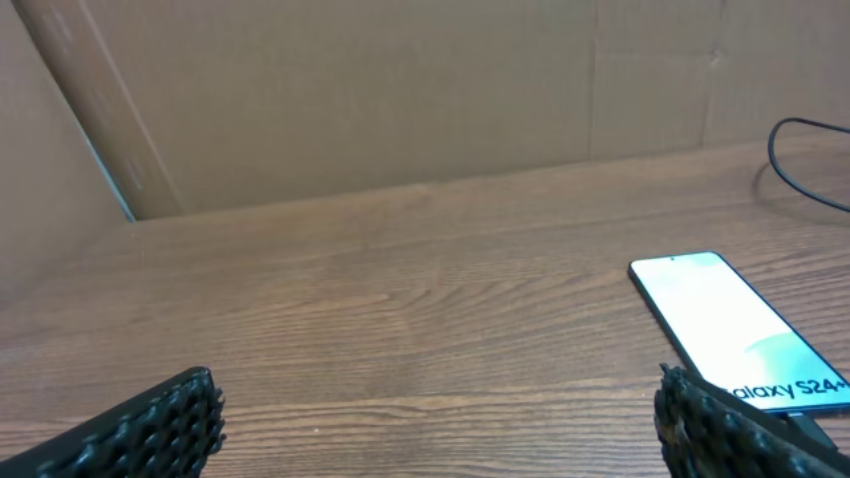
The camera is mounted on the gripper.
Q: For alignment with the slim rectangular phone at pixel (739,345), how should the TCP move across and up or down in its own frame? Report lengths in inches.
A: right 8.2, down 4.5
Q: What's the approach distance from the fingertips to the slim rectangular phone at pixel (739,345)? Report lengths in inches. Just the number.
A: 6.0
